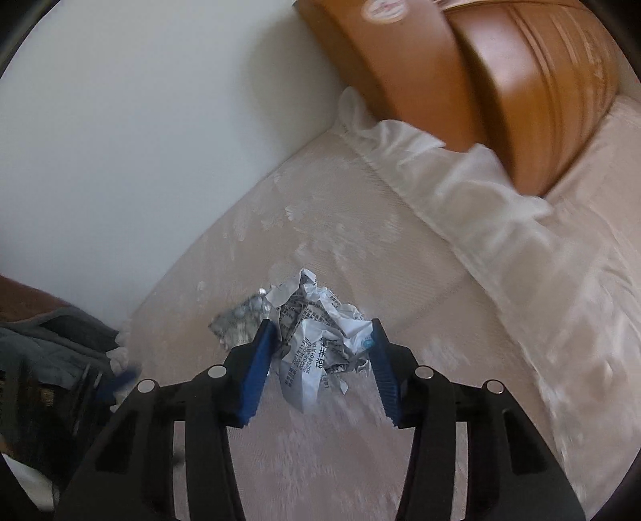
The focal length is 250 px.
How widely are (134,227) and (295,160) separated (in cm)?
28.5

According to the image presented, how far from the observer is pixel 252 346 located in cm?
9.6

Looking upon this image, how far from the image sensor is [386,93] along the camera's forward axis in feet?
0.684

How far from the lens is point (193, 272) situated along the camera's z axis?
0.333 meters

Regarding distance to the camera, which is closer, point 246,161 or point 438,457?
point 438,457

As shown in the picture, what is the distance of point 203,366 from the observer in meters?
0.237

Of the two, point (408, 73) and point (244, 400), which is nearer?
point (244, 400)

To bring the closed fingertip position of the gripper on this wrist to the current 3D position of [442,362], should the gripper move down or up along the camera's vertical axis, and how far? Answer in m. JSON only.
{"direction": "down", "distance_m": 0.026}

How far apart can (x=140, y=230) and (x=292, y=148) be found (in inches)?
11.15

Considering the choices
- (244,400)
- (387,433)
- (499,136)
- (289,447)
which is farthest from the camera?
(499,136)

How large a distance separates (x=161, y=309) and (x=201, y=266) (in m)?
0.121

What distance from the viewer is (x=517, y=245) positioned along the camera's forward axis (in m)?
0.128

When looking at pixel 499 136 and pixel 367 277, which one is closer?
pixel 367 277

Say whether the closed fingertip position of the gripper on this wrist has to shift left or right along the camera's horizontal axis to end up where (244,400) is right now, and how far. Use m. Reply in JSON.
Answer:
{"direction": "left", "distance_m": 0.026}

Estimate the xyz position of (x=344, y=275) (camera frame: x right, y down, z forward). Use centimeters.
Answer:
(2.0, 1.0, 19.9)

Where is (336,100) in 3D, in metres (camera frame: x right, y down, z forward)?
(0.024, -0.234, 0.299)

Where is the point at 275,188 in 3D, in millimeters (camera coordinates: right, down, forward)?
(-58, -100, 314)

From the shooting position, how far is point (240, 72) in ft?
0.759

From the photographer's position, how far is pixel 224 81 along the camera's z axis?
0.233m

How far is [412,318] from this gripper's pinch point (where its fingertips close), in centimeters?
6.8

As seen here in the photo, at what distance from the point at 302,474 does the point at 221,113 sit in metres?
0.399

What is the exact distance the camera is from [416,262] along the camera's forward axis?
0.172m

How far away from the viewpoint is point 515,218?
5.21 inches

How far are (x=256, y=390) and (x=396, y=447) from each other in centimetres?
10.9

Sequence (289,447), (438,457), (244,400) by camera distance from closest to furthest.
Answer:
1. (438,457)
2. (244,400)
3. (289,447)

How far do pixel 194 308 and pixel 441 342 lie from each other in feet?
0.935

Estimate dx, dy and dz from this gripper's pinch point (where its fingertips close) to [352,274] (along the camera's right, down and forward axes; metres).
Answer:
(0.025, -0.028, 0.067)
